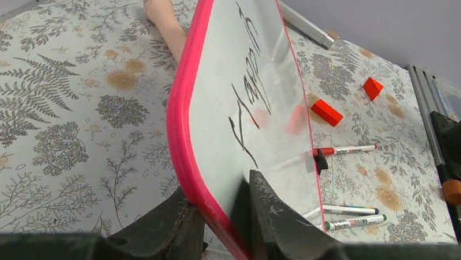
**Question:** Does the marker at <333, 225> appear on the left or right relative to the tool tip? Use a full sentence.
**Answer:** In the photo, the marker at <333, 225> is found to the right of the gripper.

**Question:** sideways offset the whiteboard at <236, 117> vs gripper
Use a full sentence.
**Answer:** Compared with the fingertips, the whiteboard sits off to the side by 0.005 m right.

**Question:** What's the depth of the whiteboard in this frame? Use a full sentence.
**Answer:** The distance between the lens and the whiteboard is 0.158 m.

**Question:** Along the approach axis only, how far from the fingertips to the marker at <333, 225>? Use a full sentence.
**Answer:** In the gripper's forward direction, the gap from the tips to the marker at <333, 225> measures 0.098 m.

